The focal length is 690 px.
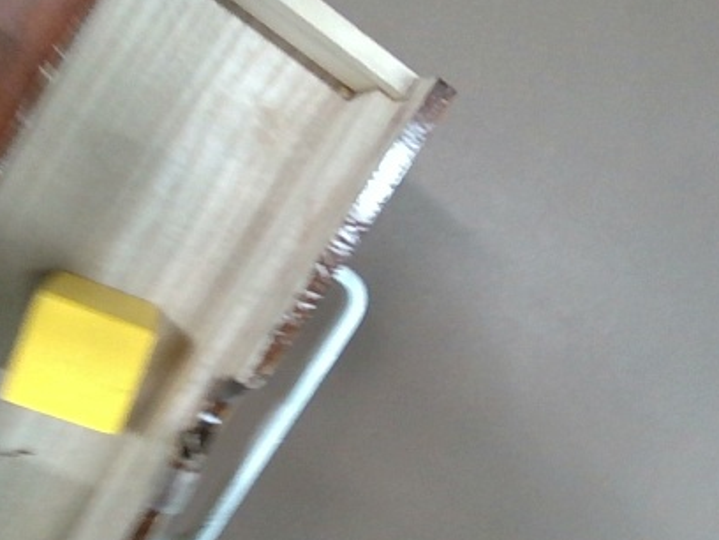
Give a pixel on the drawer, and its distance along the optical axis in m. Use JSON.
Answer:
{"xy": [178, 150], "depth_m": 0.310}

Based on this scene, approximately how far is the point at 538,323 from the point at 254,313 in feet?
0.910

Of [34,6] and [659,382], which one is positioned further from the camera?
[659,382]

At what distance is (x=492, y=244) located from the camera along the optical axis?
1.598ft

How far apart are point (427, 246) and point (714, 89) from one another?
8.98 inches

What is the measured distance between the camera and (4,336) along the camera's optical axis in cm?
30.2

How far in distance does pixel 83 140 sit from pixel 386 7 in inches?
8.98

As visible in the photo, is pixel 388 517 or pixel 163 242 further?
pixel 388 517

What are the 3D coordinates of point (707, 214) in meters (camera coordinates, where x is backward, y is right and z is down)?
(-0.522, 0.251, -0.039)

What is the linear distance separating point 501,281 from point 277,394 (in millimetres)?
222

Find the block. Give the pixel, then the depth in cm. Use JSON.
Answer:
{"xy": [81, 353], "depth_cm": 26.6}

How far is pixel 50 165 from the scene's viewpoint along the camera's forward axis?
29.5 cm

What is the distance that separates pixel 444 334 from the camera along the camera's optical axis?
0.489m

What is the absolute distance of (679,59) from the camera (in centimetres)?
49.7

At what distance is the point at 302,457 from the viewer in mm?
479

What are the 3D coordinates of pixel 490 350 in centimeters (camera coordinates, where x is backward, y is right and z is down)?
(-49.9, 9.4, 5.9)

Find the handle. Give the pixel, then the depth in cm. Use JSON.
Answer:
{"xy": [266, 433], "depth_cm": 30.9}

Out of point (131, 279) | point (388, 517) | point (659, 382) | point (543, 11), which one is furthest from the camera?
point (659, 382)

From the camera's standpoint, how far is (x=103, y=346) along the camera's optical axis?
268 mm

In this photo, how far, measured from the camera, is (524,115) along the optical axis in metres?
0.478
